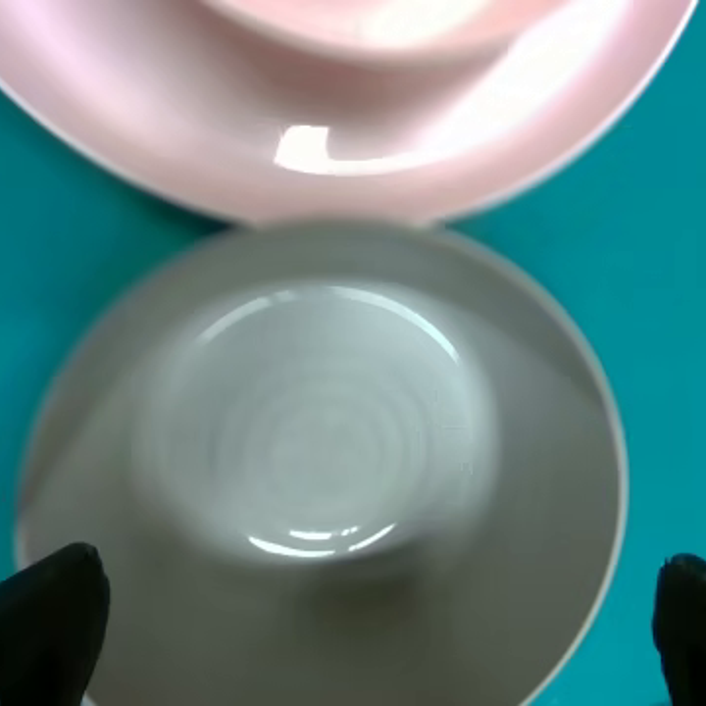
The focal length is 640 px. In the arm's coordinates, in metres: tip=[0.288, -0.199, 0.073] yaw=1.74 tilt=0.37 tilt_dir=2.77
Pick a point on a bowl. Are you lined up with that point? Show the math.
Bowl: pixel (328, 453)
Going straight down, the gripper lands at: (323, 443)
Offset right in the picture: about 0.001 m
Offset up in the picture: about -0.003 m
Picture right, in the arm's axes = (cos(yaw), sin(yaw)) = (cos(1.74), sin(1.74)) = (-0.168, 0.986)
Picture up, in the arm's axes = (-sin(yaw), cos(yaw)) = (-0.986, -0.168)
Move = offset right * picture right + offset up * picture up = 0.001 * (-0.168, 0.986) + (-0.003) * (-0.986, -0.168) = (0.003, 0.001) m
New position = tip + move = (0.288, -0.199) + (0.003, 0.001) = (0.291, -0.198) m
Length of the move = sqrt(0.003^2 + 0.001^2) = 0.003 m
Lined up (within 0.02 m)? 0.003 < 0.02, so yes
